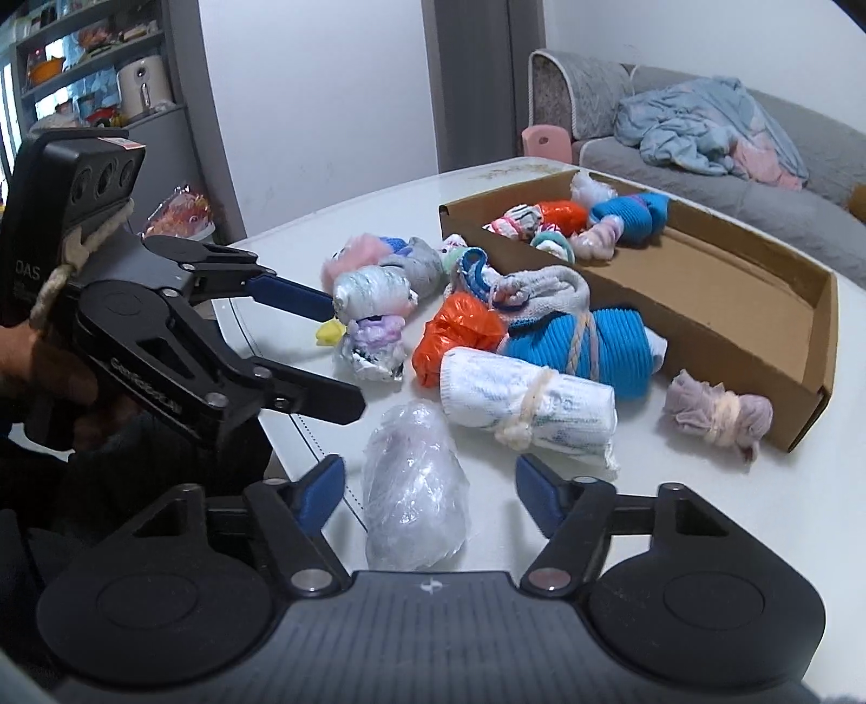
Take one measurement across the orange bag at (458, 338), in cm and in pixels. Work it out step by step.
Actual span ≈ 5.6 cm
Edge pixels: (421, 385), (485, 306)
Span in the image = √((485 - 421)² + (385 - 306)²) = 102 px
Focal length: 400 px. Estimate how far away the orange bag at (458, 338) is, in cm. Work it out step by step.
Depth = focal length × actual span / span in the image = 400 × 5.6 / 102 = 22.0 cm
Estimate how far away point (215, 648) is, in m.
0.04
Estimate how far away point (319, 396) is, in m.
0.16
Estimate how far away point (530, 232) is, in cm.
32.3
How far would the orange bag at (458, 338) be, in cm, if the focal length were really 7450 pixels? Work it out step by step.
Depth = focal length × actual span / span in the image = 7450 × 5.6 / 102 = 409.0 cm
